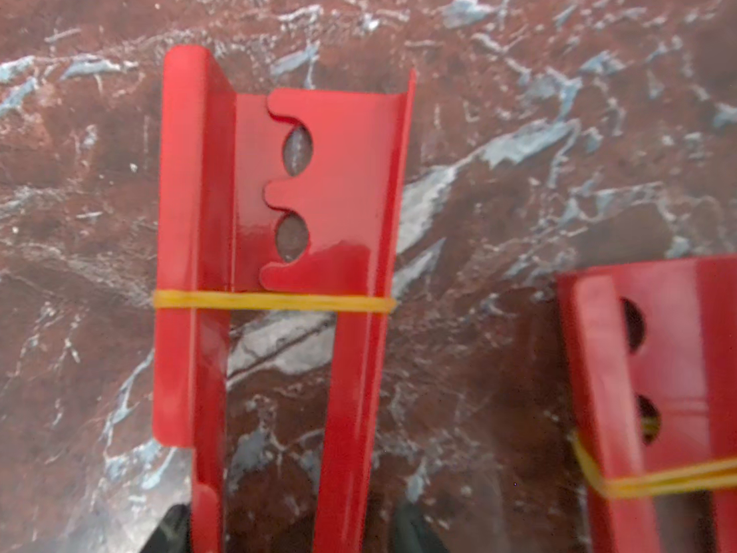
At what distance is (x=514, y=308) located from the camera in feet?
0.368

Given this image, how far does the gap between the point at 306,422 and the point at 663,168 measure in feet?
0.324

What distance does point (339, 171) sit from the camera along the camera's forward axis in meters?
0.103

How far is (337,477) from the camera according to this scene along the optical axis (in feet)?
0.327

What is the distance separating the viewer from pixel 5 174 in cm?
10.0

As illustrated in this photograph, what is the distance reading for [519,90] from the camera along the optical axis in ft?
0.369

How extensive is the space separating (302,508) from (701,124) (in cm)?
12.4

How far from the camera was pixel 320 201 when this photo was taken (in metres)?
0.102

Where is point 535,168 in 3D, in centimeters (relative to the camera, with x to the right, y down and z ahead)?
(3.7, -2.4, 11.3)

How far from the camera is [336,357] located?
10.2cm

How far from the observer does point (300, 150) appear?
10.5 cm

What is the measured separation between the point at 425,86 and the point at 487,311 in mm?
52

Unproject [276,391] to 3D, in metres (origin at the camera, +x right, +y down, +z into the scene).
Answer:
(-0.023, 0.026, 0.107)

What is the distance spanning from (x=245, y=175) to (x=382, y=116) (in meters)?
0.034

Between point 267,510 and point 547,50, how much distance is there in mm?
121

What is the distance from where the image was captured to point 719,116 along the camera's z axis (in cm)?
11.7

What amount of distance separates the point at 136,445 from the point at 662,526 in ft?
0.405

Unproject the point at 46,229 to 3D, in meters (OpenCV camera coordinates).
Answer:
(-0.082, -0.011, 0.101)
